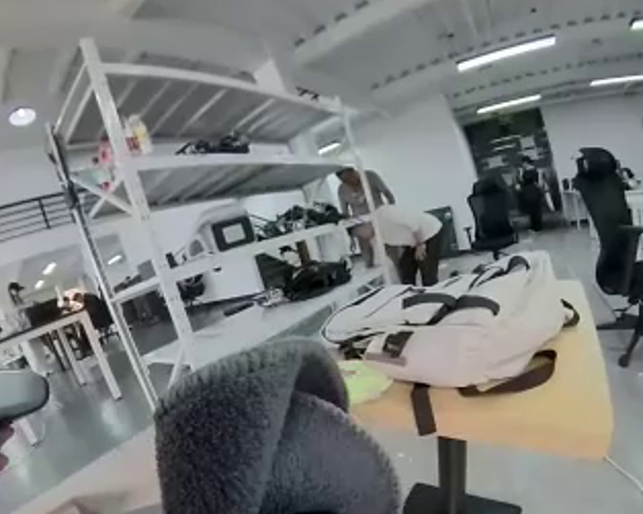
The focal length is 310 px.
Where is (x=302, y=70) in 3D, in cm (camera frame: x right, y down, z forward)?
(-12.2, -211.1, 350.9)

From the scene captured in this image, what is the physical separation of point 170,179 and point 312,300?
0.99 m

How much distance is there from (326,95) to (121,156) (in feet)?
12.21

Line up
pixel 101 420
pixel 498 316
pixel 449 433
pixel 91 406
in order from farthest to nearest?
pixel 91 406, pixel 101 420, pixel 498 316, pixel 449 433

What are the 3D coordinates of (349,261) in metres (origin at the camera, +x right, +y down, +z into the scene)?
(0.244, 0.033, 2.855)

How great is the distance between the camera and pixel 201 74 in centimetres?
138.2

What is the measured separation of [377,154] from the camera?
240.41 inches

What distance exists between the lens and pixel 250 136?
8.070 ft

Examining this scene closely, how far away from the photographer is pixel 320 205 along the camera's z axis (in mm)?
2479

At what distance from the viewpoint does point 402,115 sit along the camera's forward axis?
5.76 metres

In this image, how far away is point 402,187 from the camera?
6011mm

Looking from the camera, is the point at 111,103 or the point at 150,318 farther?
the point at 150,318

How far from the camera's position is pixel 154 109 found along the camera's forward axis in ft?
4.76

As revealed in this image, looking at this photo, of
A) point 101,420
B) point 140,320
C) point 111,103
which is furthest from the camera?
point 140,320

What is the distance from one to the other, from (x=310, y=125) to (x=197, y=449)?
287.6 cm

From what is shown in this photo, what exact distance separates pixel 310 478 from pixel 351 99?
17.208 ft

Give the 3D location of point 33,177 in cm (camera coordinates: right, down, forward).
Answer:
(-548.9, -206.7, 468.0)

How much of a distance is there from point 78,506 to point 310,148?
124.05 inches

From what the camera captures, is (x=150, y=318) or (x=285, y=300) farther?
(x=150, y=318)

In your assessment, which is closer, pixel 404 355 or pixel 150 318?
pixel 404 355

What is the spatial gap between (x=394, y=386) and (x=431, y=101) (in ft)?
19.90

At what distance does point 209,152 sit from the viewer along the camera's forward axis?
1.38 m

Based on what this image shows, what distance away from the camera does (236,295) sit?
5.05 meters
